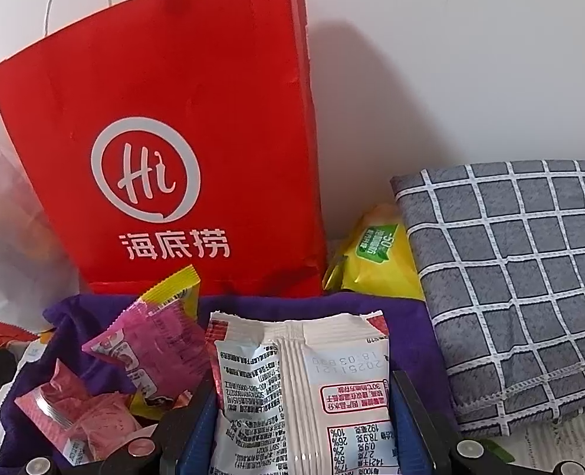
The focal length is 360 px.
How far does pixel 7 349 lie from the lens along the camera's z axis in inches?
5.48

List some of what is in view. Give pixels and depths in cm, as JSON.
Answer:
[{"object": "white snack packet", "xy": [302, 415], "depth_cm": 9.3}, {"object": "red paper bag", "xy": [193, 138], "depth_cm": 21.6}]

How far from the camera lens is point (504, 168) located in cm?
29.4

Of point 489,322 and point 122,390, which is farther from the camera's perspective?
point 122,390

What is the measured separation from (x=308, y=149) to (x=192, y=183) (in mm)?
79

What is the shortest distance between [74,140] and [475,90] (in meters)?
0.347

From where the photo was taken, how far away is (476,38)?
10.78 inches

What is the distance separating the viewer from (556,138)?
31.5 centimetres

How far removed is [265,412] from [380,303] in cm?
19.3

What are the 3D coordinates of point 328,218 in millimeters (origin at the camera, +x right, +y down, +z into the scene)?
(38, -20, 392)

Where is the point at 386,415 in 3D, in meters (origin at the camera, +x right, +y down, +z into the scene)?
(0.027, 0.050, 0.092)

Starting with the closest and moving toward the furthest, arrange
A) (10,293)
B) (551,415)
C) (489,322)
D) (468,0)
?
1. (551,415)
2. (489,322)
3. (468,0)
4. (10,293)

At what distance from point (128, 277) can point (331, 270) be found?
180 mm

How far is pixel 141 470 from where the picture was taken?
63 millimetres

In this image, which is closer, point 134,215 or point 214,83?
point 214,83

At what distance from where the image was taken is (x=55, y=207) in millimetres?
254

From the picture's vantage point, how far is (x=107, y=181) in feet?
0.779

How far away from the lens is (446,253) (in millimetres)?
266
